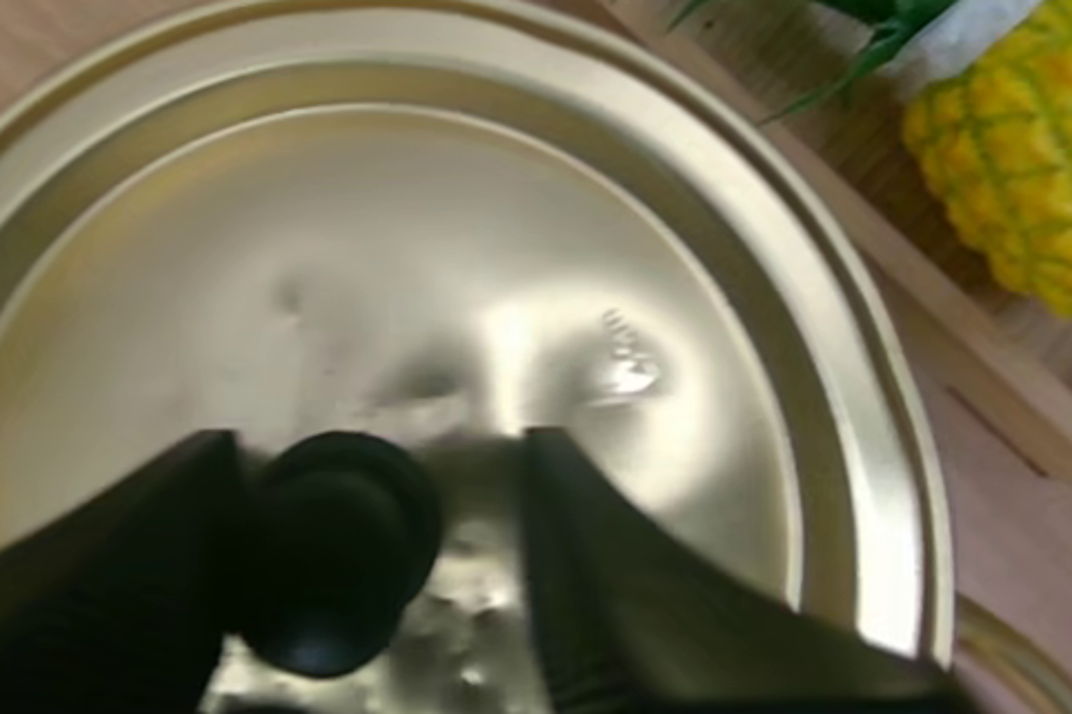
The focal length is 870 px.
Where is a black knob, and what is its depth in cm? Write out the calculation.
Position in the image: (332, 552)
Edges: (309, 677), (365, 435)
Size in the image = sqrt((365 - 309)**2 + (677 - 435)**2) = 248 px
Actual size ~ 3.1 cm
Depth = focal length * actual size / size in the image = 870 * 3.1 / 248 = 10.9 cm
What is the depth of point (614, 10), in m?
0.19
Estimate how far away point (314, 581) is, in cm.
10.0
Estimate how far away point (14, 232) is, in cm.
13.5
